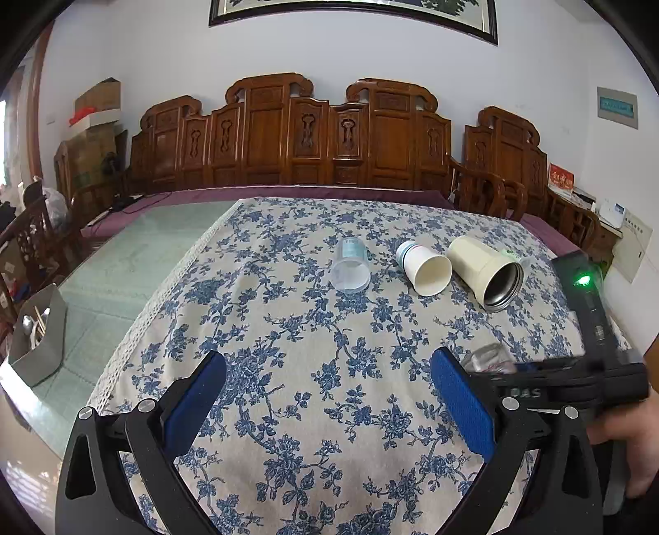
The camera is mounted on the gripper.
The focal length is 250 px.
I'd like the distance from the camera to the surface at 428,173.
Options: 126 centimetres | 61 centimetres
126 centimetres
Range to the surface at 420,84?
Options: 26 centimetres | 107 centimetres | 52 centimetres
107 centimetres
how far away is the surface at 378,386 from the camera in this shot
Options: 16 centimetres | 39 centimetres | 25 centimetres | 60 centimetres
25 centimetres
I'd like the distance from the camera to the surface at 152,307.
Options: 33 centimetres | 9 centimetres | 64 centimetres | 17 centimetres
33 centimetres
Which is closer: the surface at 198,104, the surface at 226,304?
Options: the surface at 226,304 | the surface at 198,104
the surface at 226,304
